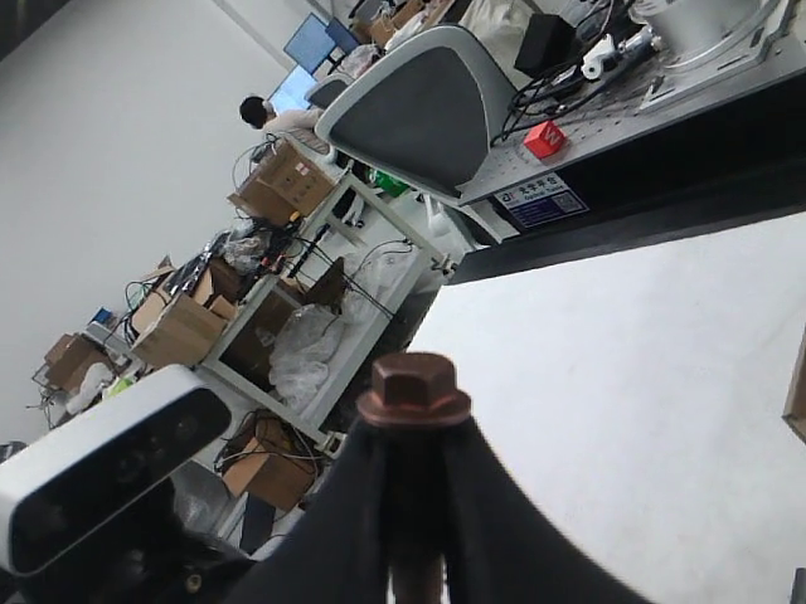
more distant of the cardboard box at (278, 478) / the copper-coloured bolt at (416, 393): The cardboard box
